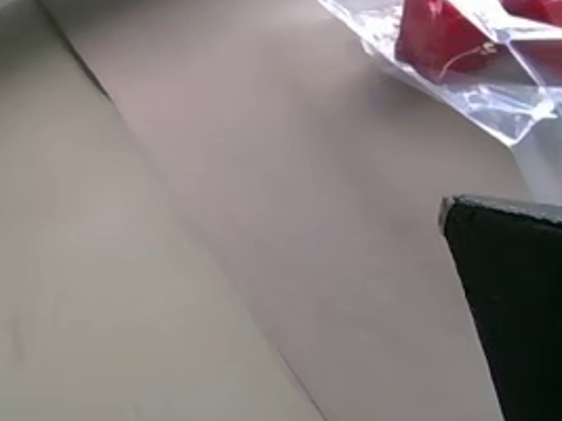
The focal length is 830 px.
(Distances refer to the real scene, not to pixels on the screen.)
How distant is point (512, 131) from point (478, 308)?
24.4 cm

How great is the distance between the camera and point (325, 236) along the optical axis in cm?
31.1

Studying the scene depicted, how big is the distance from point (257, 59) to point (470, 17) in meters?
0.09

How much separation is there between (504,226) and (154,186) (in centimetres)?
24.5

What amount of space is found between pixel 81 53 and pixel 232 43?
7.2 centimetres

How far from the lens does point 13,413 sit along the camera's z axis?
260mm

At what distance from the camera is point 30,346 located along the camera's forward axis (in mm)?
278

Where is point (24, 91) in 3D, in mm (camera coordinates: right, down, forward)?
(-116, -54, 365)

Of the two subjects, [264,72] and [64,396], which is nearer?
[64,396]

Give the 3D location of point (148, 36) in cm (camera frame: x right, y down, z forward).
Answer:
(-6.3, -8.3, 39.3)

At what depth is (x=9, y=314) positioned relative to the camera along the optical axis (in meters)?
0.28

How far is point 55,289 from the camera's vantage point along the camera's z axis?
294mm

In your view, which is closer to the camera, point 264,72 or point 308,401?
point 308,401

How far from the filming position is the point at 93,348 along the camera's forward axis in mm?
278

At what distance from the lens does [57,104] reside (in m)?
0.36

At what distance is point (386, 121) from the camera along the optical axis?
35.1 centimetres

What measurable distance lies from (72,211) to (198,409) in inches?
3.89

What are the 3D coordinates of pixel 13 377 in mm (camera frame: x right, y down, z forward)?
(-88, 56, 269)

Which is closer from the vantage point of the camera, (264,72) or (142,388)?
(142,388)

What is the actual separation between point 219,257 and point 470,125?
0.382ft

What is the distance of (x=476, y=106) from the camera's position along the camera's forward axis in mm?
335
